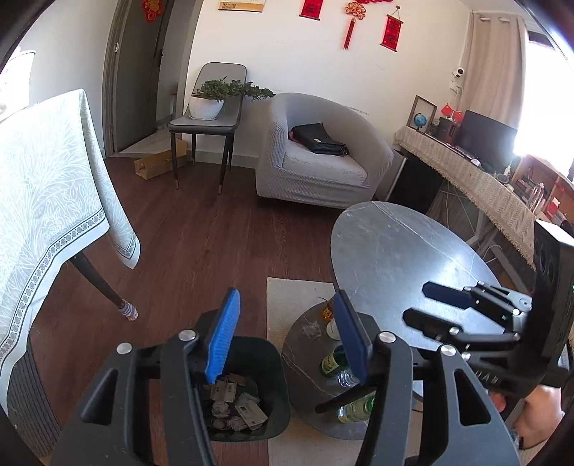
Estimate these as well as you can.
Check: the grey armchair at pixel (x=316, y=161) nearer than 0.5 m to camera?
no

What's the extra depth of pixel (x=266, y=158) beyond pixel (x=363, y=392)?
0.774 m

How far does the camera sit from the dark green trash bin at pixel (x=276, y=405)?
0.391 m

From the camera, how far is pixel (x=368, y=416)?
0.328 m

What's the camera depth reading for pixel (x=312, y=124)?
1.359 m

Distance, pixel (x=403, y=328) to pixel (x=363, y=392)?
0.151 m

